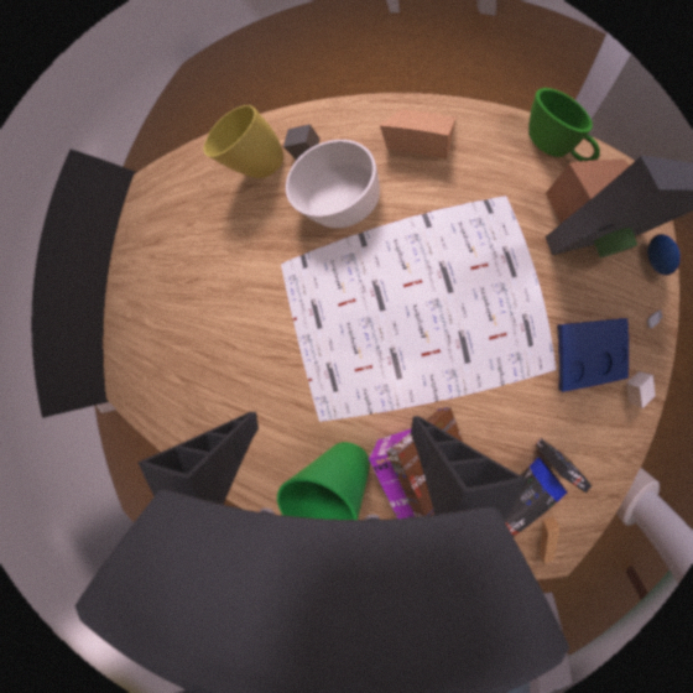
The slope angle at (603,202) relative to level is 90°.
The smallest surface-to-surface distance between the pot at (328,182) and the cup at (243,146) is 6 centimeters.
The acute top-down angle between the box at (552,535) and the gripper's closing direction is 70°.
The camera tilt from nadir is 18°.
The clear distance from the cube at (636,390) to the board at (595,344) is 1 centimeter.
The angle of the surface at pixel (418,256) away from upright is 90°.
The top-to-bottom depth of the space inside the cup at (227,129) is 10 centimeters.
